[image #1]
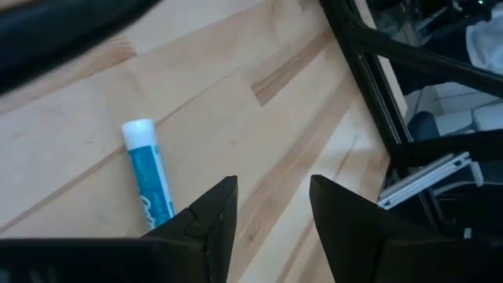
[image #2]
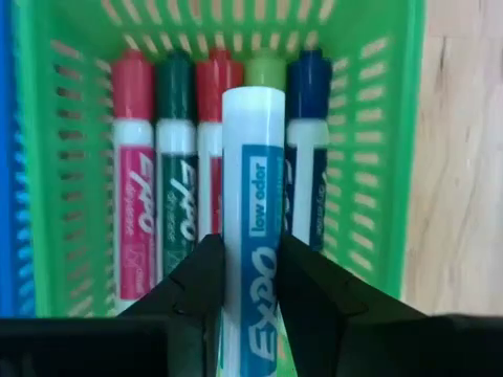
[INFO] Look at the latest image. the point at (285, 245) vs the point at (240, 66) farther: the point at (240, 66)
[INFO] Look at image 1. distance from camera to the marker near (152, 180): 151 mm
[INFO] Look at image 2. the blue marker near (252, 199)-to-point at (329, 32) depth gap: 32 mm
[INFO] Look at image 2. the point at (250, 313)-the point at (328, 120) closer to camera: the point at (250, 313)
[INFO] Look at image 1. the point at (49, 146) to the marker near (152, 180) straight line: 55 mm
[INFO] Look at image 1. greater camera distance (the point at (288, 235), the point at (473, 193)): the point at (473, 193)
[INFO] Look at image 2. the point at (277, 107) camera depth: 91 mm
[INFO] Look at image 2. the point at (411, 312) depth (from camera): 63 mm
